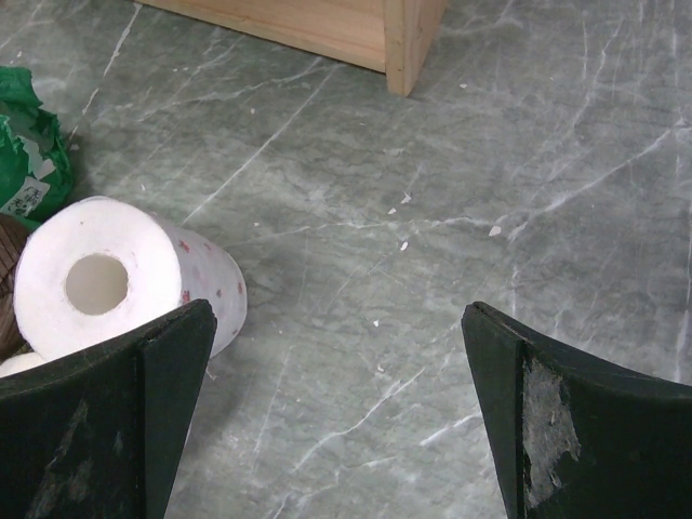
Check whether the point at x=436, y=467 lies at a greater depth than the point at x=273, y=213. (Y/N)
N.
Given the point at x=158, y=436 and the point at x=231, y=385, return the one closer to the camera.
The point at x=158, y=436.
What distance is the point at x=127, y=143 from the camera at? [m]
0.399m.
